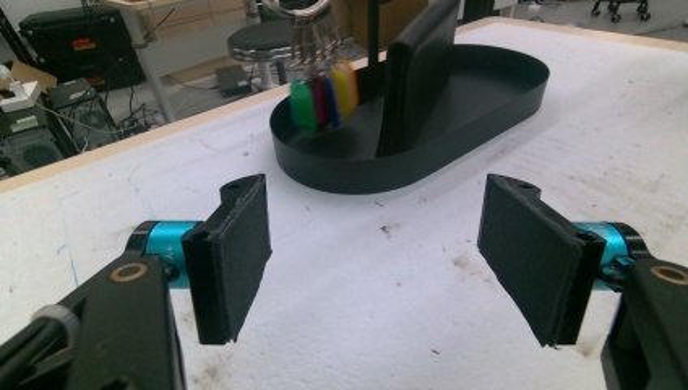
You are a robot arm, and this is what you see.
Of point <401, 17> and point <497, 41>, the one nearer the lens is point <497, 41>.
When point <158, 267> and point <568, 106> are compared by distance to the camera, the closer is point <158, 267>.
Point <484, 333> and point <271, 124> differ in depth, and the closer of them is point <484, 333>.
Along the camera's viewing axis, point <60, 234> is 0.253 meters out.
